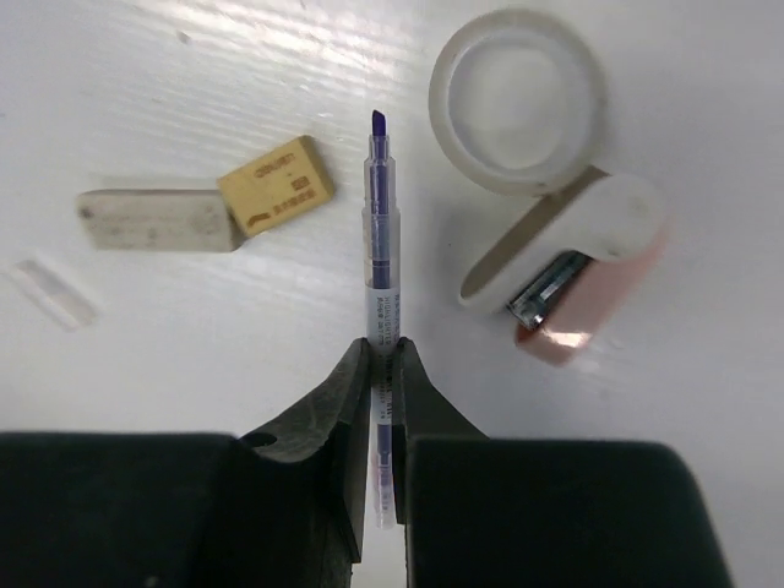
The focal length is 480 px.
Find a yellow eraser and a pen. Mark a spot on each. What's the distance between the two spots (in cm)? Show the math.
Yellow eraser: pixel (287, 183), depth ≈ 15.5 cm
Pen: pixel (380, 214), depth ≈ 12.5 cm
Difference in the image plane ≈ 3.5 cm
Depth difference = 15.5 − 12.5 = 3.0 cm
Straight-line distance = √(difference in the image plane² + depth difference²) = √(3.5² + 3.0²) = 4.6 cm
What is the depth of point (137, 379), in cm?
20.3
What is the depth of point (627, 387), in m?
0.188
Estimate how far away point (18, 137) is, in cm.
16.7
